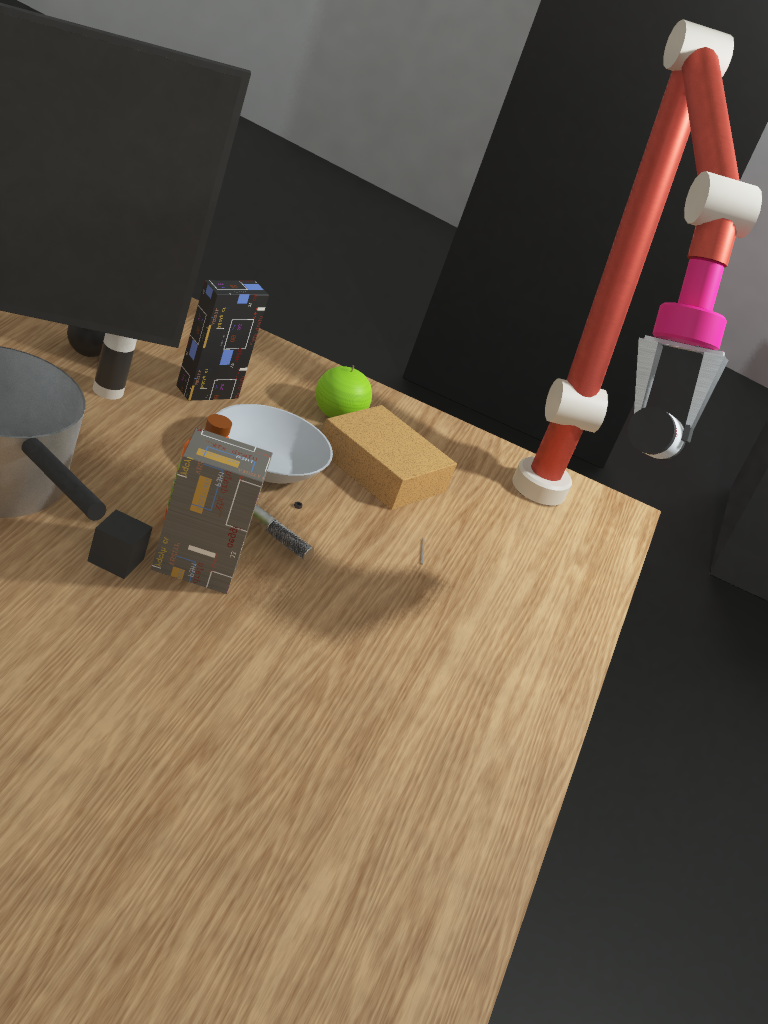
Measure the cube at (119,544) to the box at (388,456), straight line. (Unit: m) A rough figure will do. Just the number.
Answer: 0.5
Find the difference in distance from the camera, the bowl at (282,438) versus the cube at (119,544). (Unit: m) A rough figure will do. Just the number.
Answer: 0.4
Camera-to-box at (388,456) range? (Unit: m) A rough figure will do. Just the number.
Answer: 1.9
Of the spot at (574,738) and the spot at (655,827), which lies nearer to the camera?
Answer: spot at (574,738)
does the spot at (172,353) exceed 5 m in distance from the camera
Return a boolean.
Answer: False
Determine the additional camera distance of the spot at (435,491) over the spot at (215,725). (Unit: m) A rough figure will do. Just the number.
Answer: 0.5
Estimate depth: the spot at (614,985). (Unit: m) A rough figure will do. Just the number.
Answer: 2.3
